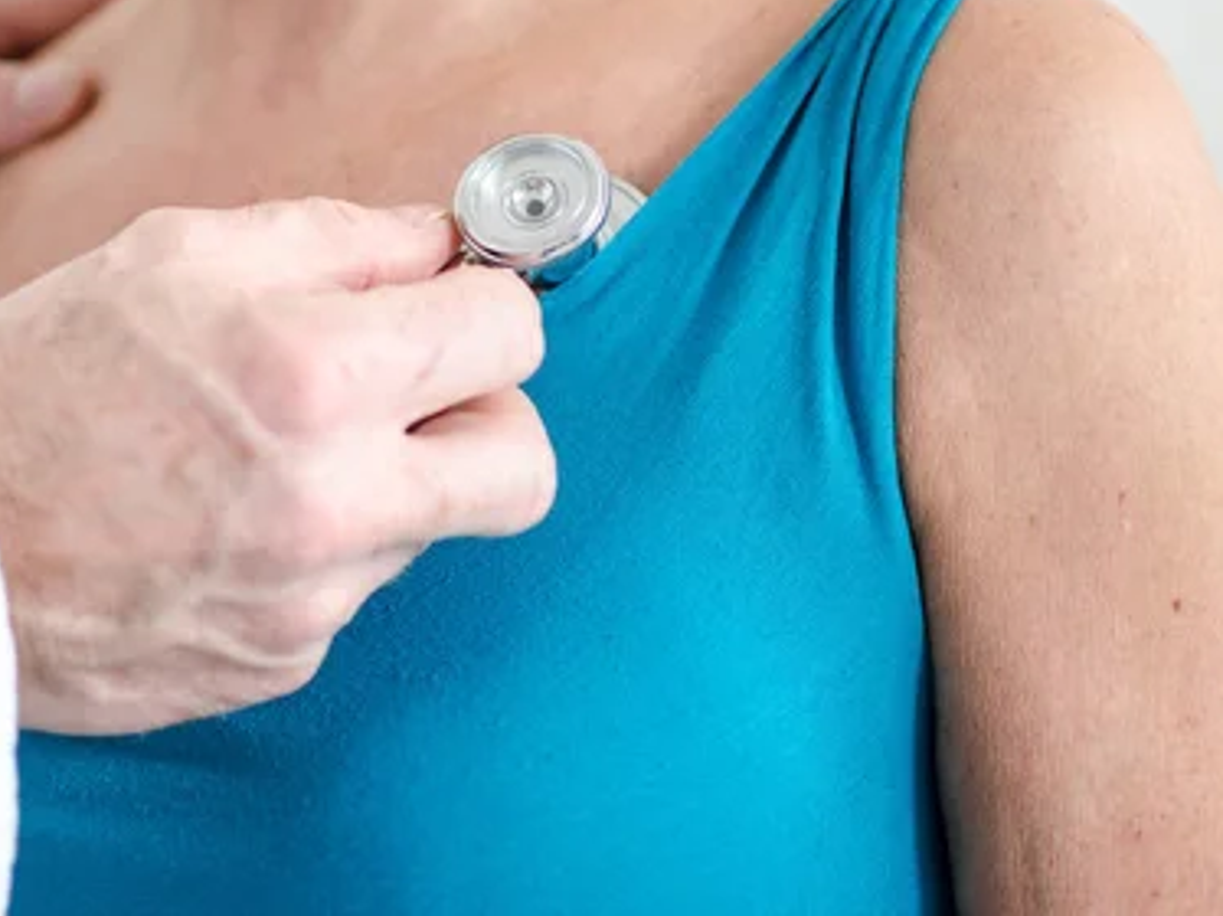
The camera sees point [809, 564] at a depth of 92 centimeters.
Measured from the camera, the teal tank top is 92 centimeters away.
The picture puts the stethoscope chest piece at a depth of 94 centimeters.
